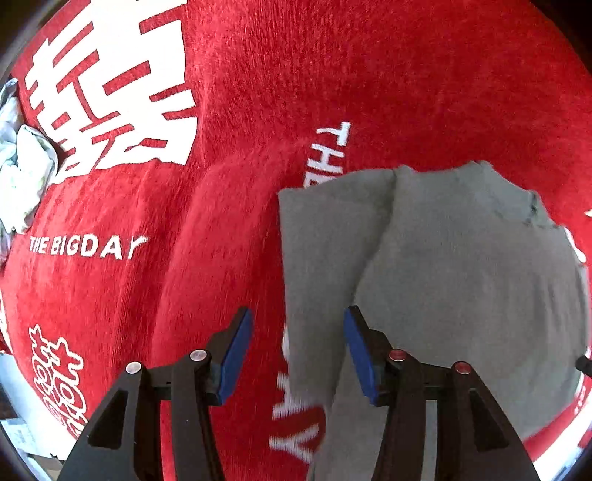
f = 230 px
How much distance lies between the surface at (262, 392) and the grey garment at pixel (455, 281), point to point? Answer in inches. No need to be exact. Digits only. 6
Which one is farther, camera-wise: the surface at (234, 348) or the surface at (476, 319)? surface at (476, 319)
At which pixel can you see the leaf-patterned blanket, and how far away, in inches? no leaf-patterned blanket in this image
distance from camera to the surface at (378, 170)? Answer in inches. No need to be exact. Digits only. 7
